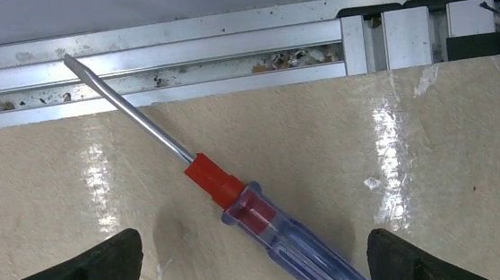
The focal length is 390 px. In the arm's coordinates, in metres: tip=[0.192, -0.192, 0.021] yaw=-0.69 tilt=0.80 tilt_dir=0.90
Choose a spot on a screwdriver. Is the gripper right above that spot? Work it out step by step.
Screwdriver: pixel (300, 253)
Spot straight below the gripper: (255, 236)
Offset right in the image ≈ 0.018 m
Offset up in the image ≈ -0.006 m
Image right, in the arm's axes = (cos(yaw), sin(yaw)) = (cos(-0.69), sin(-0.69)) = (0.771, -0.637)
Image up, in the arm's axes = (-sin(yaw), cos(yaw)) = (0.637, 0.771)
Move = offset right * image right + offset up * image up = 0.018 * (0.771, -0.637) + (-0.006) * (0.637, 0.771) = (0.010, -0.016) m
New position = tip + move = (0.192, -0.192) + (0.010, -0.016) = (0.202, -0.208) m
Length of the move = sqrt(0.010^2 + (-0.016)^2) = 0.019 m
Lined up (within 0.02 m)? 0.019 < 0.02, so yes
